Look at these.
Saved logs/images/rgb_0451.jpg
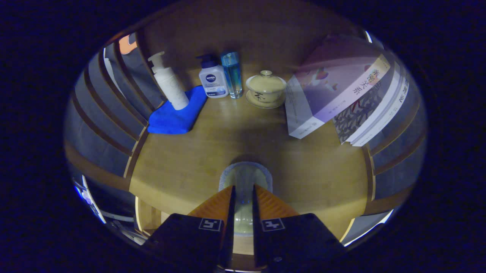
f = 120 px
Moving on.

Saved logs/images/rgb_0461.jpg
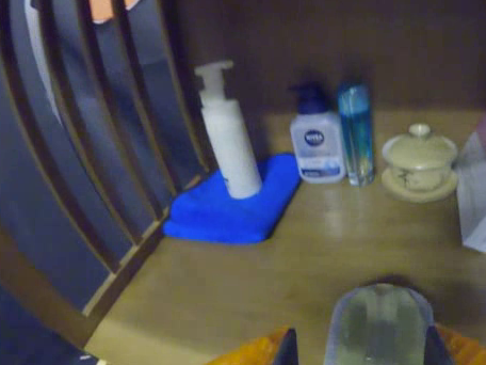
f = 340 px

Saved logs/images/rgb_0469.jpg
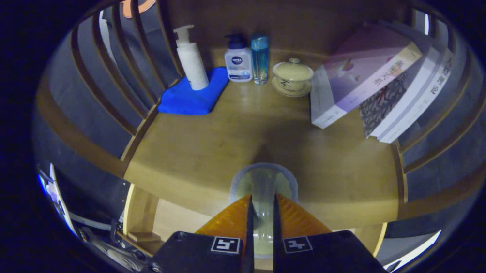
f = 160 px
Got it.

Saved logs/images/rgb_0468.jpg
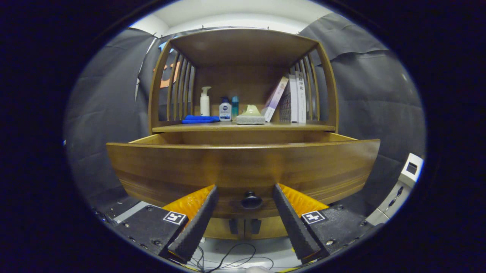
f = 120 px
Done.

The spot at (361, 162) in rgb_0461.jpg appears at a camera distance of 380 millimeters.
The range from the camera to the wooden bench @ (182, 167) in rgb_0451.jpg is 195 millimeters.
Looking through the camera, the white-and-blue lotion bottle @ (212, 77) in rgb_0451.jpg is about 229 millimeters away.
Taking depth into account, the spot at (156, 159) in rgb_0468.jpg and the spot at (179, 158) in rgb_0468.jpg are 42 millimeters apart.
